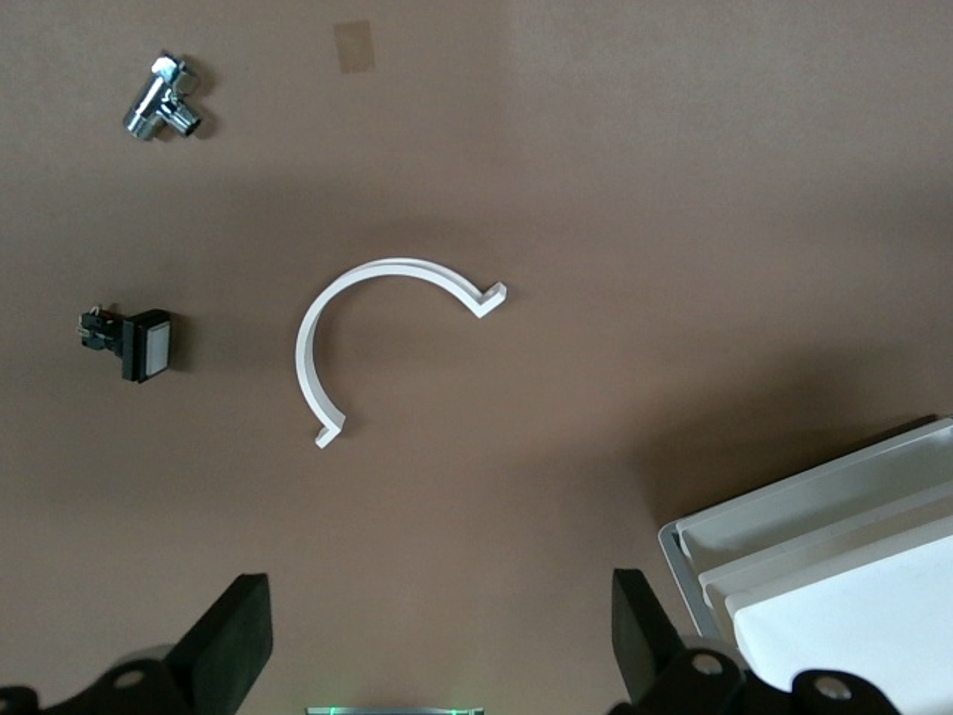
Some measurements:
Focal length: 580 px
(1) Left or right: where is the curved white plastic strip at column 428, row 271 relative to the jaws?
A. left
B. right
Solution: A
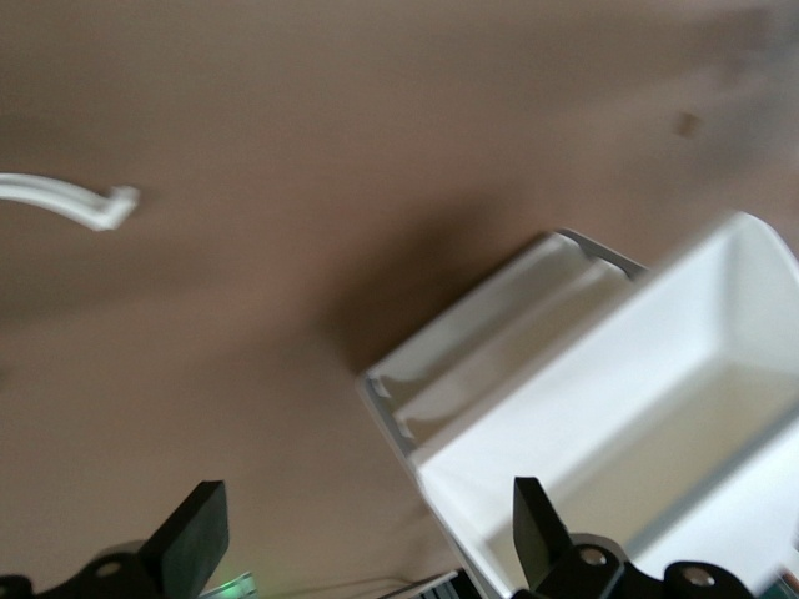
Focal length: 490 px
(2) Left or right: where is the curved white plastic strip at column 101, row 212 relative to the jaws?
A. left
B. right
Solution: A
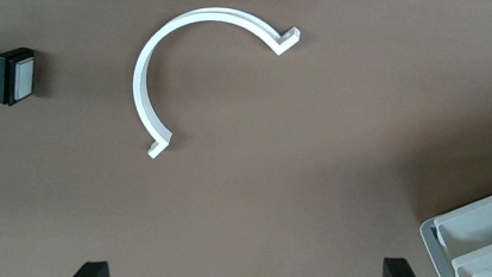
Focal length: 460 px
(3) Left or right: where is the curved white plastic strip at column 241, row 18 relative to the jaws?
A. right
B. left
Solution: B
